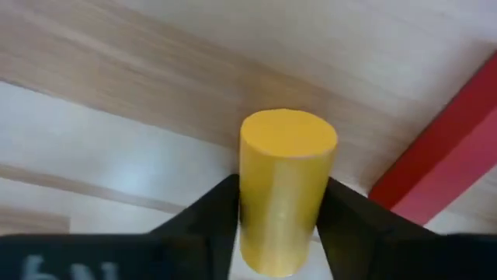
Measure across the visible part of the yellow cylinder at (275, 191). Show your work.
Real size ≈ 2.7 cm
Edges: (240, 183), (320, 201)
Size in pixels = √((320 − 240)² + (201 − 183)²) = 82 px
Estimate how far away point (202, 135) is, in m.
0.094
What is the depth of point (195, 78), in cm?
8.4
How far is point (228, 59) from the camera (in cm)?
8.2
